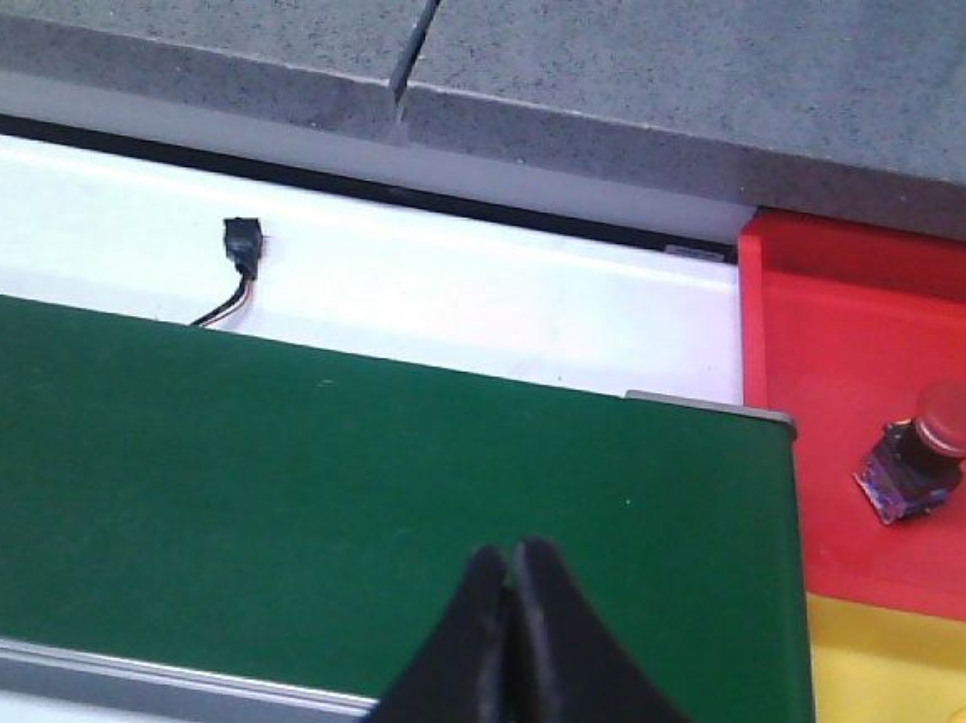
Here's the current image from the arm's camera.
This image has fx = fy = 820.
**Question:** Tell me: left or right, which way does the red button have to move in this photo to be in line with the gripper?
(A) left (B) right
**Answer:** A

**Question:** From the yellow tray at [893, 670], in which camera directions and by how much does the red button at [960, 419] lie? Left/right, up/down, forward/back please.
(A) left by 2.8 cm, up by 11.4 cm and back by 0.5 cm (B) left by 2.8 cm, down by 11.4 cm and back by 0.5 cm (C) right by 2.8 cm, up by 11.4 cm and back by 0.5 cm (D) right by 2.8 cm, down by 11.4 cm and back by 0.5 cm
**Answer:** C

